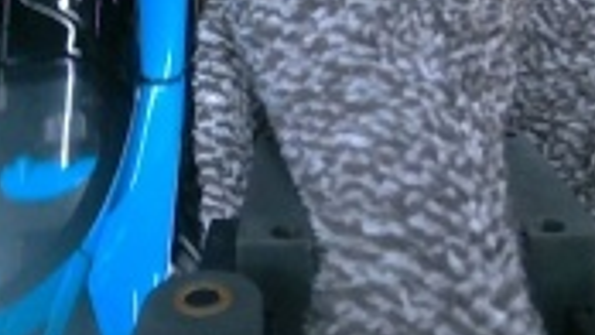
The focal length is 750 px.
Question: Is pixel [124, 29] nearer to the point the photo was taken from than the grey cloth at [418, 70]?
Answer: No.

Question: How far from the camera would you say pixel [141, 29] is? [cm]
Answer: Depth: 10 cm.

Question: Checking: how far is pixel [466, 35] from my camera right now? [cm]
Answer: That's 8 cm.

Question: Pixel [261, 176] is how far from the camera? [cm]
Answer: About 8 cm.

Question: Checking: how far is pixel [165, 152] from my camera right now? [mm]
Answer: Its depth is about 94 mm.

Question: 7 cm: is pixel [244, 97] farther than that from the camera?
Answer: Yes.

